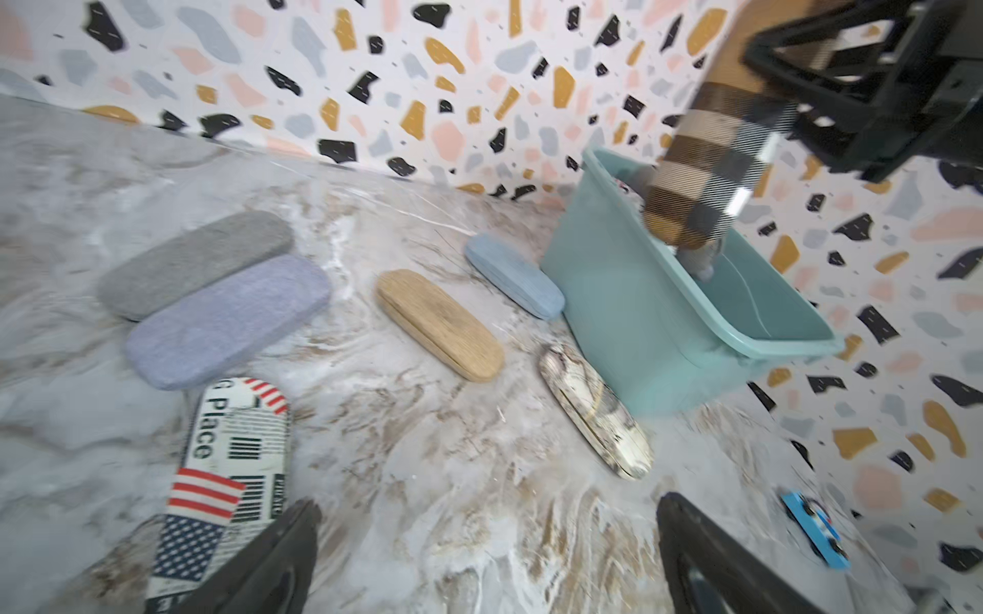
**Question:** Which way along the left-right axis of the frame is the teal storage box seen at [677, 337] from the hand?
A) right B) left
**Answer:** A

**Question:** To drag the plaid case seen at [735, 122] across to the teal storage box seen at [677, 337], does it go up or down in the image?
A) down B) up
**Answer:** A

**Question:** In camera depth, does carrying the plaid case seen at [735, 122] to the teal storage box seen at [677, 337] take it farther from the lens or closer to the lens?
A) farther B) closer
**Answer:** A

**Question:** As seen from the wrist camera, should the plaid case seen at [735, 122] be pushed left or right so that it lines up with the gripper?
A) right B) left
**Answer:** B

